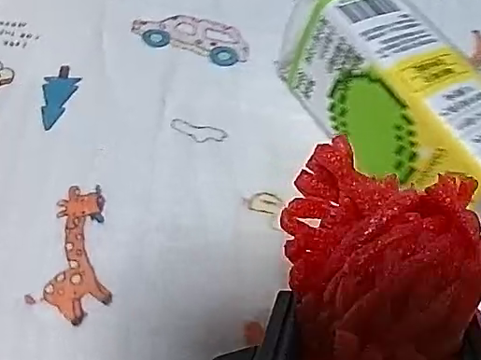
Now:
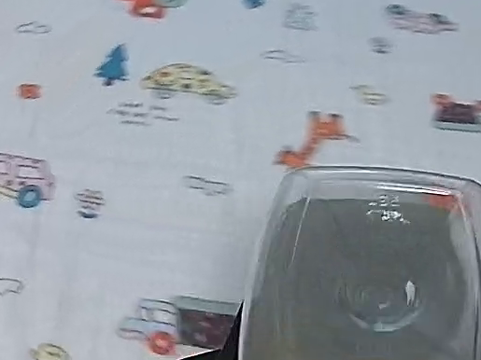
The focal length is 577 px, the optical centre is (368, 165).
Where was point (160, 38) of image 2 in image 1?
out of view
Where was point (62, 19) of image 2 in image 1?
out of view
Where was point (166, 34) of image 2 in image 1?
out of view
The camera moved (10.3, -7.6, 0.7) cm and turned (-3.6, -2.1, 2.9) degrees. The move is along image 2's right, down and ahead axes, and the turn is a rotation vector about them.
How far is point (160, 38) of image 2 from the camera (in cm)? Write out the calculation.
In image 1: out of view, so can't triangulate
Depth by eye ≈ 32.2 cm
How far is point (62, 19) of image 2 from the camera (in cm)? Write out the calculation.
In image 1: out of view, so can't triangulate
Depth by eye ≈ 30.8 cm
